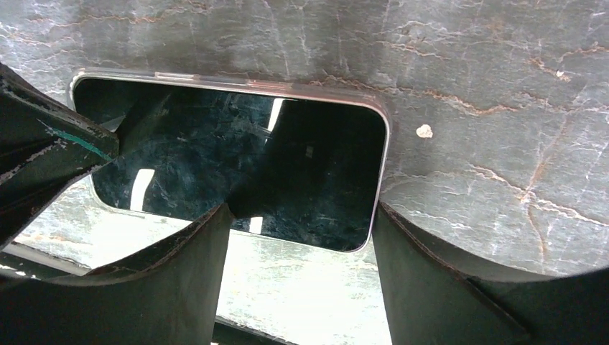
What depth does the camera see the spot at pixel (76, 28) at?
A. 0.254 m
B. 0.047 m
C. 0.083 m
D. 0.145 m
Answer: D
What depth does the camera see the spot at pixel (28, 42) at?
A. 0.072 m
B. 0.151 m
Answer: B
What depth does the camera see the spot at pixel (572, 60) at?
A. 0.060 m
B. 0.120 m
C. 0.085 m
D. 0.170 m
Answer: B
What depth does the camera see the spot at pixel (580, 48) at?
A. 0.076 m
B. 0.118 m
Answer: B
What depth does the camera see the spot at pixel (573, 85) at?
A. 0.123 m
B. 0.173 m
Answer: A
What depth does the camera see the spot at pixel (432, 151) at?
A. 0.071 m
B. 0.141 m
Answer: B
